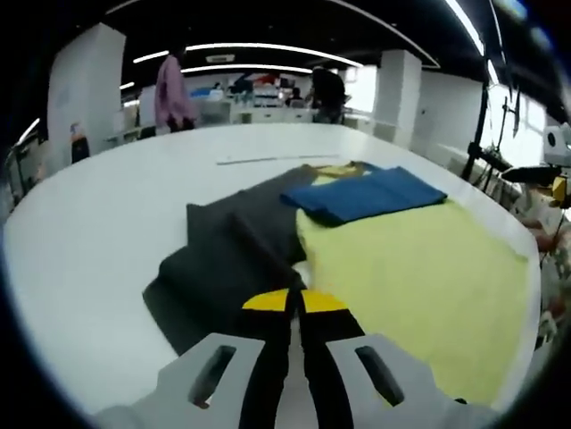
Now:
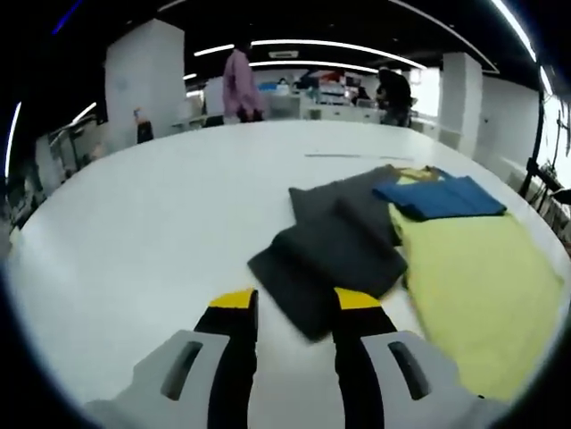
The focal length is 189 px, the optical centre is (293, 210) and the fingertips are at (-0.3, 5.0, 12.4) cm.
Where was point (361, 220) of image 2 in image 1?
[252, 235]
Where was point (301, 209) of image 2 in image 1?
[195, 227]
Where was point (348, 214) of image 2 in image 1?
[239, 230]
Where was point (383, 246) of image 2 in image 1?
[273, 264]
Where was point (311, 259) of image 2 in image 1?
[193, 288]
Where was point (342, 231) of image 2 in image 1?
[229, 250]
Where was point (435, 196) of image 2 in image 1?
[356, 194]
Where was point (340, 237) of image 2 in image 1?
[223, 259]
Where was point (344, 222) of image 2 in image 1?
[233, 240]
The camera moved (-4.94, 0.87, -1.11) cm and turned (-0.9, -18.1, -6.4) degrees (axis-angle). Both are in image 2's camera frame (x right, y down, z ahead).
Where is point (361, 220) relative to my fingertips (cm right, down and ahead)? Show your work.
Same point in image 1: (252, 235)
Lens distortion: too large to triangulate
Depth by eye ≈ 16.2 cm
Right of the camera ≈ 6.1 cm
Down from the camera ≈ 0.9 cm
From the fingertips = (right, down, depth) - fingertips = (6.1, 0.9, 16.2) - (-0.3, 5.0, 12.4) = (6.4, -4.1, 3.8) cm
Between the fingers? no
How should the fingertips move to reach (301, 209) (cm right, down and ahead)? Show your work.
Same point in image 1: (195, 227)
Lens distortion: too large to triangulate
Depth by eye ≈ 20.4 cm
Right of the camera = (x - centre x) * depth / focal length = (301 - 293) * 20.4 / 189 = 0.9 cm
Down from the camera = (y - centre y) * depth / focal length = (209 - 210) * 20.4 / 189 = -0.1 cm
From the fingertips = (right, down, depth) - fingertips = (0.9, -0.1, 20.4) - (-0.3, 5.0, 12.4) = (1.2, -5.1, 8.0) cm
Between the fingers? no
